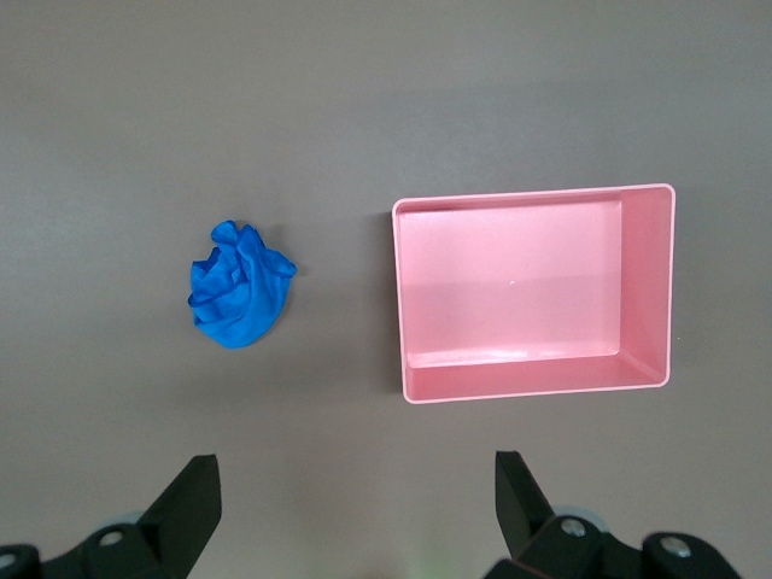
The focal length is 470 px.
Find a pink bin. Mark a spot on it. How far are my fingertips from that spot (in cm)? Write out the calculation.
Where the fingertips would meet: pixel (358, 461), depth ≈ 16.4 cm
Pink bin: pixel (532, 292), depth ≈ 63.3 cm
Forward = object depth - fingertip depth = 63.3 - 16.4 = 46.9 cm
Right of the fingertips ≈ 20.6 cm
Down from the fingertips ≈ -5.8 cm
Total distance = √(forward² + right² + down²) = √(46.9² + 20.6² + (-5.8)²) = 51.6 cm
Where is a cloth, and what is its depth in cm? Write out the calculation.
Location: (239, 286)
Opposite edges: (207, 335), (264, 243)
Apparent size = √((264 - 207)² + (335 - 243)²) = 108 px
Real size ≈ 13.9 cm
Distance = focal length × real size / apparent size = 470 × 13.9 / 108 = 60.5 cm
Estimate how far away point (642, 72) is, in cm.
58.5
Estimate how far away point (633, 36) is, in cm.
57.8
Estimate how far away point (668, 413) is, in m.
0.659
